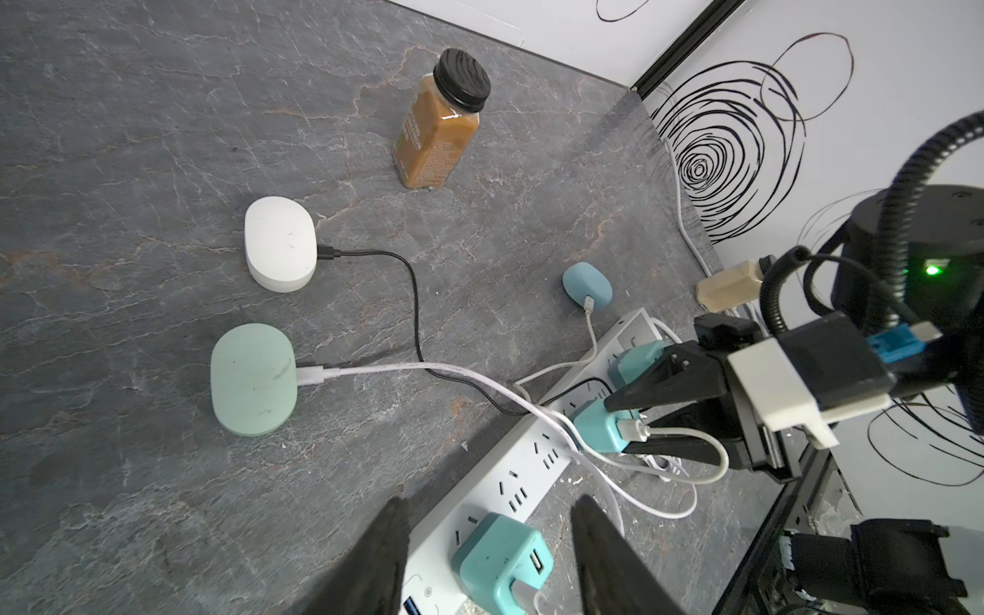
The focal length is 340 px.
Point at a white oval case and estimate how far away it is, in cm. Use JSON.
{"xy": [280, 241], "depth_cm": 22.1}
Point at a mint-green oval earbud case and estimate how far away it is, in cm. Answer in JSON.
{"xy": [252, 377], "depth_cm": 19.2}
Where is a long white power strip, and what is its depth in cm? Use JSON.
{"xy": [511, 473], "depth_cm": 25.2}
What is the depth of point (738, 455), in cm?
22.7
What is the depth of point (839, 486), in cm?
59.5
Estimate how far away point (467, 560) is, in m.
0.201
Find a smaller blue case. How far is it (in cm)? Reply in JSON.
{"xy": [586, 284], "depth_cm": 38.7}
